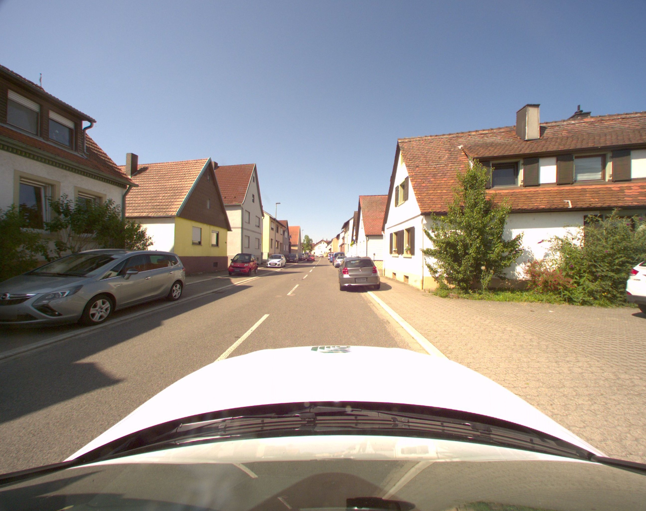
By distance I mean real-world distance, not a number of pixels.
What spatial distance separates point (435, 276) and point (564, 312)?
4002 mm

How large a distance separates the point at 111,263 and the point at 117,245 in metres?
4.94

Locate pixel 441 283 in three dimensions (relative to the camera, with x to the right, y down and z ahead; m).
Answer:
(4.20, 1.06, 8.90)

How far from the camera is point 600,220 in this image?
775cm

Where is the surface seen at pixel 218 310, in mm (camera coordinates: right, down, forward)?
(-3114, 1579, 6933)

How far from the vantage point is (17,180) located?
7.19 meters

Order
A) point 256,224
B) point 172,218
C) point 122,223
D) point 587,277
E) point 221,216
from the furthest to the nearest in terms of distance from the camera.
point 256,224
point 221,216
point 172,218
point 122,223
point 587,277

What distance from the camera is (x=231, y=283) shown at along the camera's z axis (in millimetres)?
12917

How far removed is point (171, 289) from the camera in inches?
305

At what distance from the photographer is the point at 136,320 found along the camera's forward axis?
579 centimetres

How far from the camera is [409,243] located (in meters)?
12.6

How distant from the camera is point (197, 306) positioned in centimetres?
746

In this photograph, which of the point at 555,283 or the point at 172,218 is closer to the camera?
the point at 555,283

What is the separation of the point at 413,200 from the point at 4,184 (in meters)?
14.1

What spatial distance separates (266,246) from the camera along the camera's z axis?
37.6 meters

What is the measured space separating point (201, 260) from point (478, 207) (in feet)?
55.3

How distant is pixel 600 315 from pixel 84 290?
11.7 metres

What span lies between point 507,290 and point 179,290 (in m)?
10.9

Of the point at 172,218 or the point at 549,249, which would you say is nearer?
the point at 549,249

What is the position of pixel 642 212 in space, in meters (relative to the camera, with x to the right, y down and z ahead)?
(10.63, -1.38, 8.16)

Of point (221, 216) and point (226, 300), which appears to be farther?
point (221, 216)

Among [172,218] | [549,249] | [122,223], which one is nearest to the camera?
[549,249]

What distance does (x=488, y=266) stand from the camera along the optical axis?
30.4ft
